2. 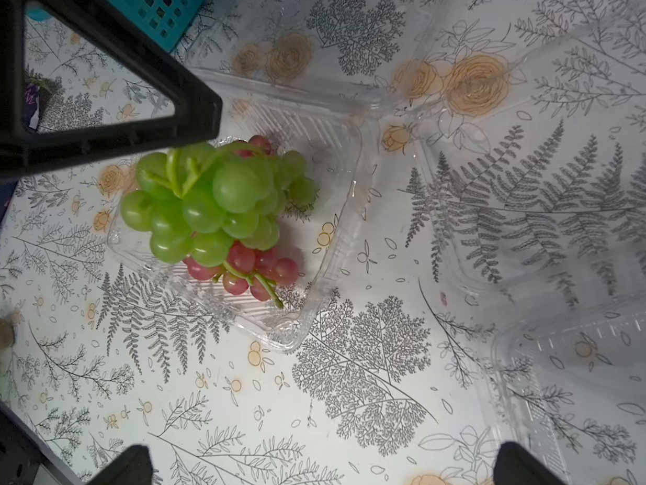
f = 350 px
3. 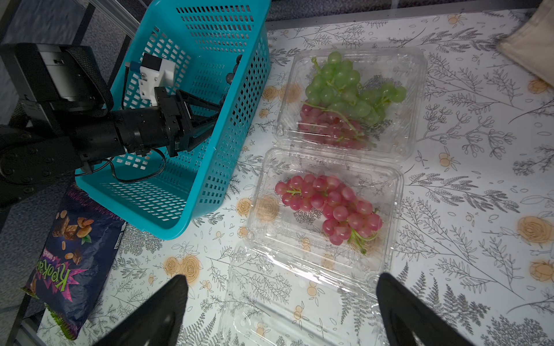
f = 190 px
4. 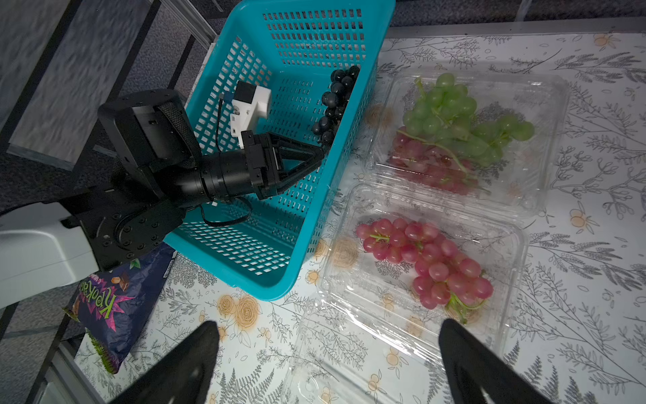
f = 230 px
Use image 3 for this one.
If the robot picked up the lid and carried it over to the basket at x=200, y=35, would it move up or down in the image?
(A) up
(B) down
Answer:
(A) up
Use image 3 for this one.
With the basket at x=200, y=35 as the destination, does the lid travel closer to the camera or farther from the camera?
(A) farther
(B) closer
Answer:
(A) farther
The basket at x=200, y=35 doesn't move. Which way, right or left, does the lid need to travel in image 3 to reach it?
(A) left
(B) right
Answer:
(A) left
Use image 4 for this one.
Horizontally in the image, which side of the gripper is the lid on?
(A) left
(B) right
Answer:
(B) right
